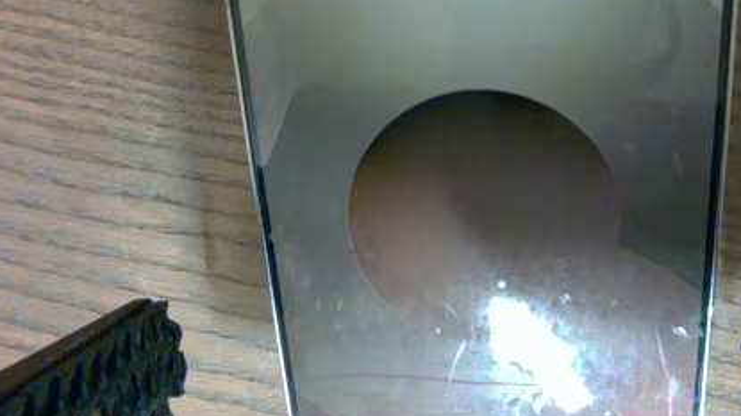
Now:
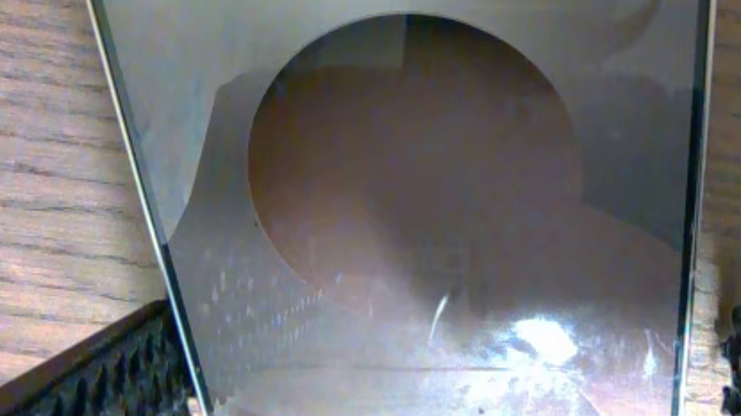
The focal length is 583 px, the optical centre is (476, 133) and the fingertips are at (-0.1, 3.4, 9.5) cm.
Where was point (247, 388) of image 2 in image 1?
[328, 393]
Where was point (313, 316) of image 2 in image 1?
[389, 332]
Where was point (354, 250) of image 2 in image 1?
[427, 277]
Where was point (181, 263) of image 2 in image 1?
[285, 284]
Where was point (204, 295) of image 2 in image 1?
[301, 311]
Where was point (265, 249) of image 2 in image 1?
[355, 274]
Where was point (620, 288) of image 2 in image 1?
[648, 321]
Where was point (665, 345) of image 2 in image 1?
[686, 371]
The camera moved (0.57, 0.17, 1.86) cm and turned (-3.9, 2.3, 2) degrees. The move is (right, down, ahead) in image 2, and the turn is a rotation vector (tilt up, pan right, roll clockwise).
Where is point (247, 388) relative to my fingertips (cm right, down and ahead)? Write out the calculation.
Match in image 1: (328, 393)
Lens distortion: small
With the camera's turn undone = (328, 393) rotated by (3.9, -2.3, -2) degrees = (316, 354)
Disparity in x = 316 - 247 = 69 px
Pixels from centre = 316 - 476 = -160 px
Depth = (focal length * move right - pixels from centre * move ahead) / disparity = (583 * 0.57 - (-160) * 1.86) / 69 = (332.31 - (-297.6)) / 69 = 629.91 / 69 = 9.1 cm
Right of the camera = (x - centre x) * depth / focal length = (247 - 476) * 9.1 / 583 = -3.6 cm
Down from the camera = (y - centre y) * depth / focal length = (388 - 133) * 9.1 / 583 = 4.0 cm
Offset = (right, down, depth) - fingertips = (-3.6, 4.0, 9.1) - (-0.1, 3.4, 9.5) = (-3.5, 0.6, -0.4) cm
Between the fingers? maybe
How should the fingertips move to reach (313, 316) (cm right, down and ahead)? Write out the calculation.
Match in image 1: (389, 332)
Lens distortion: small
With the camera's turn undone = (389, 332) rotated by (3.9, -2.3, -2) degrees = (373, 293)
Disparity in x = 373 - 313 = 60 px
Pixels from centre = 373 - 476 = -103 px
Depth = (focal length * move right - pixels from centre * move ahead) / disparity = (583 * 0.57 - (-103) * 1.86) / 60 = (332.31 - (-191.58)) / 60 = 523.89 / 60 = 8.7 cm
Right of the camera = (x - centre x) * depth / focal length = (313 - 476) * 8.7 / 583 = -2.4 cm
Down from the camera = (y - centre y) * depth / focal length = (316 - 133) * 8.7 / 583 = 2.7 cm
Offset = (right, down, depth) - fingertips = (-2.4, 2.7, 8.7) - (-0.1, 3.4, 9.5) = (-2.3, -0.7, -0.8) cm
Between the fingers? maybe
